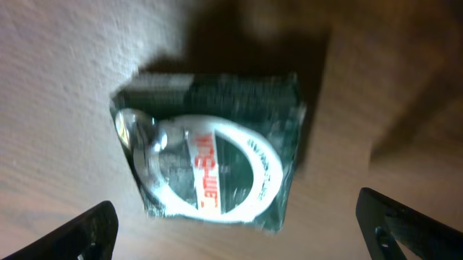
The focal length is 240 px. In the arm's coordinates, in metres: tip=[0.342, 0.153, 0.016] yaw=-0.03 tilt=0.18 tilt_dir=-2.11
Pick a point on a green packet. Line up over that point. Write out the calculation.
Green packet: at (219, 174)
Going straight down, the gripper lands at: (228, 214)
Offset right in the image ≈ -0.004 m
Offset up in the image ≈ 0.023 m
Image right, in the arm's axes = (cos(yaw), sin(yaw)) = (cos(-0.03), sin(-0.03)) = (1.000, -0.030)
Image up, in the arm's axes = (-sin(yaw), cos(yaw)) = (0.030, 1.000)
Move = offset right · image right + offset up · image up = -0.004 · (1.000, -0.030) + 0.023 · (0.030, 1.000) = (-0.003, 0.023) m
Target = tip + move = (0.342, 0.153) + (-0.003, 0.023) = (0.339, 0.176) m
Length of the move = √((-0.003)² + 0.023²) = 0.023 m
Lined up to begin with (within 0.02 m)? 0.023 ≥ 0.02, so no
